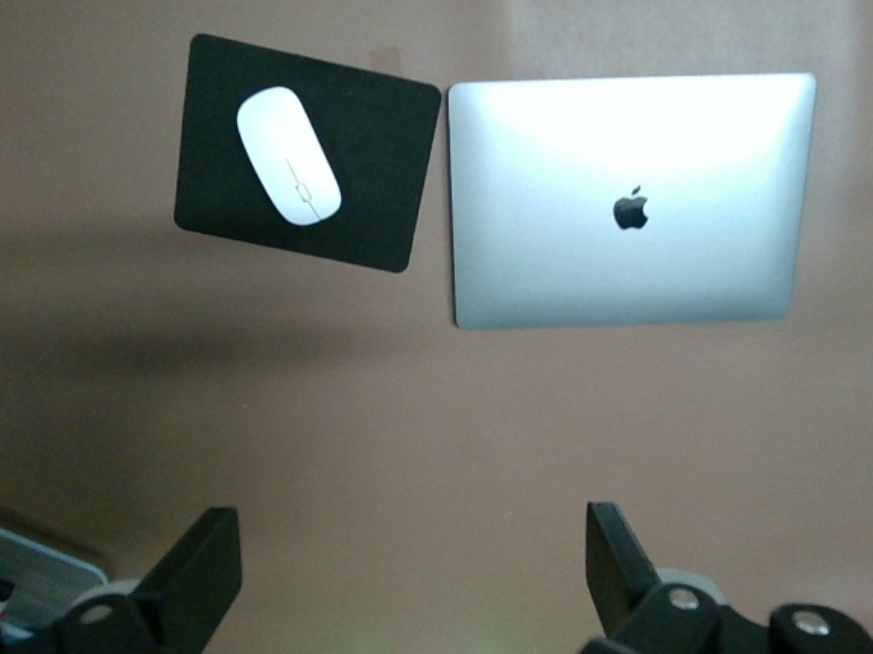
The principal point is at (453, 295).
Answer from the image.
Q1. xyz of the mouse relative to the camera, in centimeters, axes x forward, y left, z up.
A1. 47.3, 13.3, 11.2

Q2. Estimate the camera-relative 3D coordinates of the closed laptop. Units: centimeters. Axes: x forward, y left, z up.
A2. 50.4, -15.3, 8.2

